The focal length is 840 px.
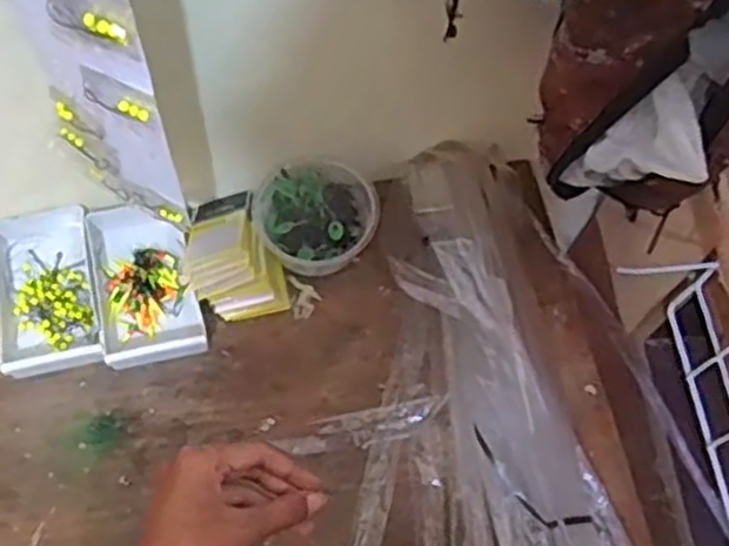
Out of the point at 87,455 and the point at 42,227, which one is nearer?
the point at 87,455

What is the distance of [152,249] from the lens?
2.318ft

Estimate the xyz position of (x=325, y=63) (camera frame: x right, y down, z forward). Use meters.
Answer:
(-0.033, -0.166, 0.682)

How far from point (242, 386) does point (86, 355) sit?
0.419ft

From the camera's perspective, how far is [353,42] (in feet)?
2.215

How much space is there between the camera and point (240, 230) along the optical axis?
68.3cm

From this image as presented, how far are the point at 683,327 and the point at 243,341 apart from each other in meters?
0.355

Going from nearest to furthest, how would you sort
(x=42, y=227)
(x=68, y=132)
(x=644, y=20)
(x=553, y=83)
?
(x=644, y=20), (x=553, y=83), (x=68, y=132), (x=42, y=227)

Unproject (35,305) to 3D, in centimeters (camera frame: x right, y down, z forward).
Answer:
(-27.8, 2.7, 68.5)

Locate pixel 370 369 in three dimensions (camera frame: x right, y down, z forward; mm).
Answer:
(4, 79, 687)

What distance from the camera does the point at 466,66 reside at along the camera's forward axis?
27.42 inches

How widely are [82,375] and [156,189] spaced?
0.179 m

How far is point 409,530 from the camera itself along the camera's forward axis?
0.627 meters

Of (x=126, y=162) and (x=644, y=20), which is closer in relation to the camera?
(x=644, y=20)

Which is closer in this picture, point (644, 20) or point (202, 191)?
point (644, 20)

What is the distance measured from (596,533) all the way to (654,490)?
0.173 meters

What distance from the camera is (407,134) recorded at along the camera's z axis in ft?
2.388

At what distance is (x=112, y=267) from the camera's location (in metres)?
0.704

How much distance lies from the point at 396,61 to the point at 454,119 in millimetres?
71

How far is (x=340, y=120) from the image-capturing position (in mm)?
715

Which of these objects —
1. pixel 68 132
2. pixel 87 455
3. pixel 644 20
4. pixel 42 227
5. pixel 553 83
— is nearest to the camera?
pixel 644 20

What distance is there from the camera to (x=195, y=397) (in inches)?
26.24

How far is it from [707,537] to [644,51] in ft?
1.558
